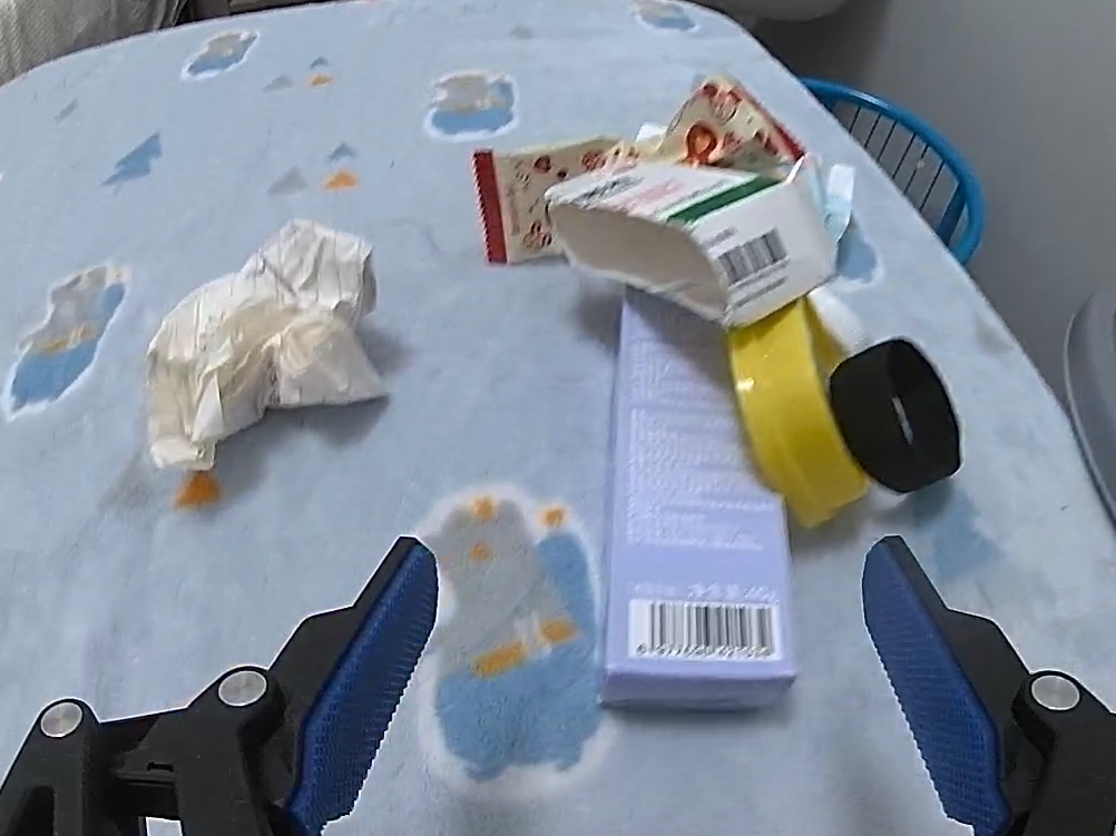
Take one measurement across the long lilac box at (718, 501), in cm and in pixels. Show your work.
True size ~ 4.4 cm
Opposite edges: (608, 500), (782, 503)
Size in the image = sqrt((782 - 608)**2 + (503 - 500)**2) = 174 px
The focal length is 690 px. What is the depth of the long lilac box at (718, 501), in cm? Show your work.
Distance from the camera = focal length * true size / size in the image = 690 * 4.4 / 174 = 17.4 cm
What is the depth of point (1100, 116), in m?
0.528
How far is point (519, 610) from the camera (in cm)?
17.4
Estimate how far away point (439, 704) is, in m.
0.153
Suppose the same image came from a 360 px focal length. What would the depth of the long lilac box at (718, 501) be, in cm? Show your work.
Distance from the camera = focal length * true size / size in the image = 360 * 4.4 / 174 = 9.1 cm
